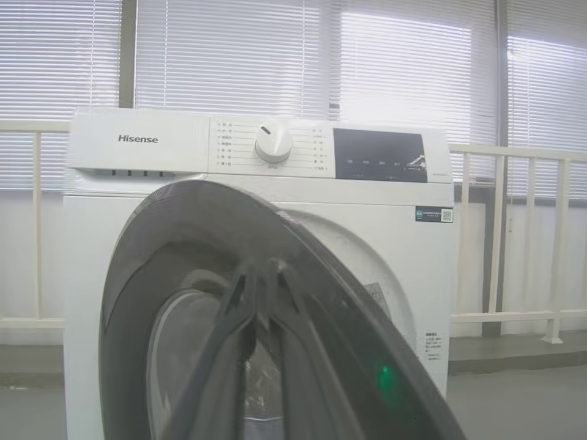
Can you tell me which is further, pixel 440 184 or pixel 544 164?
pixel 544 164

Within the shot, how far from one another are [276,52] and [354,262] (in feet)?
4.59

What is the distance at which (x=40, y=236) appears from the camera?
1163 millimetres

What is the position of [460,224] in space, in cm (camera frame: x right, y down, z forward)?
(78.9, 2.4, 148.0)

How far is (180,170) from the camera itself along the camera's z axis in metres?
0.43

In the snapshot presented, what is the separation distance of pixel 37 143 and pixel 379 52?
65.99 inches

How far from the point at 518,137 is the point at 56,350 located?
8.517 ft

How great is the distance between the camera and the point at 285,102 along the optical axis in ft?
5.06

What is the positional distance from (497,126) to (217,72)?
1.55 m

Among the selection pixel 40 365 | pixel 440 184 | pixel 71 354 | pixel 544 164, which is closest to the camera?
pixel 71 354

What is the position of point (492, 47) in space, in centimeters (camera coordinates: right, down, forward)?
(112.0, -97.1, 178.0)

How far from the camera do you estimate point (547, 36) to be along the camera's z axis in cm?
183.7

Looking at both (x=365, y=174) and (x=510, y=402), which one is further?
(x=510, y=402)

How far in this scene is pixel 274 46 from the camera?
60.43 inches

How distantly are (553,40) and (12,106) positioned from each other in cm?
292.2

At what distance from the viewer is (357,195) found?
0.48 meters

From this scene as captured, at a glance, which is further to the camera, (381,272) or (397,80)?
(397,80)

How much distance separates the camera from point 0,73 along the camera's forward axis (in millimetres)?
1256

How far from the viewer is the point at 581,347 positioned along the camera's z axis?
1.46 meters

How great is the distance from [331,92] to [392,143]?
3.979 ft

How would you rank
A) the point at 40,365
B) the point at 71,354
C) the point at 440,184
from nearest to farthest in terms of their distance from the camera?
the point at 71,354, the point at 440,184, the point at 40,365

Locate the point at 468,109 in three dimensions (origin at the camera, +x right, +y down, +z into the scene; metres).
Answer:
(0.961, -0.607, 1.740)

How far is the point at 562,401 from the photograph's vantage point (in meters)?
1.14
